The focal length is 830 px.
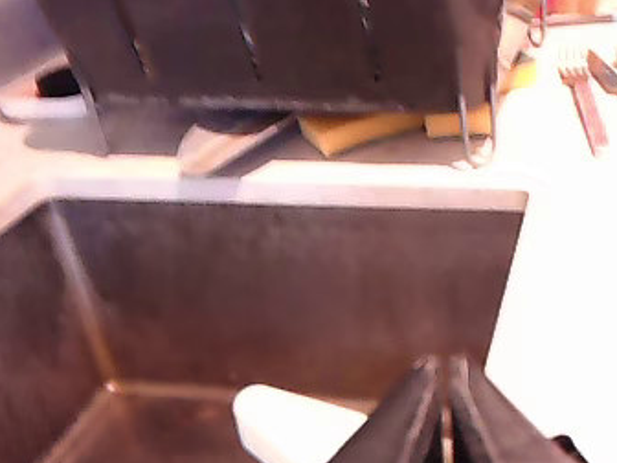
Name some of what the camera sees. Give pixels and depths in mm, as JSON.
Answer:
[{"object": "loaded dish rack", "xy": [278, 26], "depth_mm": 553}, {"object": "sink", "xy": [168, 304], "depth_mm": 676}]

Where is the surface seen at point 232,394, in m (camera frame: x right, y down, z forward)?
(-0.060, 0.131, 0.690)

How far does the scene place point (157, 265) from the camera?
660 millimetres

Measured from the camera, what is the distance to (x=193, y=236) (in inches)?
25.05

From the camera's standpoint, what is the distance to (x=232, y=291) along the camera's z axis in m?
0.649

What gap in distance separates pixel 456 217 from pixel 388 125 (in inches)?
3.78

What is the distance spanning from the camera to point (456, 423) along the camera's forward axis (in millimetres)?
112

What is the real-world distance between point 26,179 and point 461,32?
34.8cm

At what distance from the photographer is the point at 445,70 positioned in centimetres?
53.0

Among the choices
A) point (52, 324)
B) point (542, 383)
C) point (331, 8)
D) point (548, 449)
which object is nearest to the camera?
point (548, 449)

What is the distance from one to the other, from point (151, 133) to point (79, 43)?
0.277 feet

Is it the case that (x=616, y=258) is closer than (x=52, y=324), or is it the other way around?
(x=616, y=258)

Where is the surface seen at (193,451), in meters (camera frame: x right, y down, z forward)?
(-0.084, 0.164, 0.647)

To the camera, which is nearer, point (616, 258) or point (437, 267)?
point (616, 258)

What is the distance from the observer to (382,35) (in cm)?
52.8

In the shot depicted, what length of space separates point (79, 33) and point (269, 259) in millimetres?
211

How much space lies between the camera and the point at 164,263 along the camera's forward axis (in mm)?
657

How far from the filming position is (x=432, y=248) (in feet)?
1.889
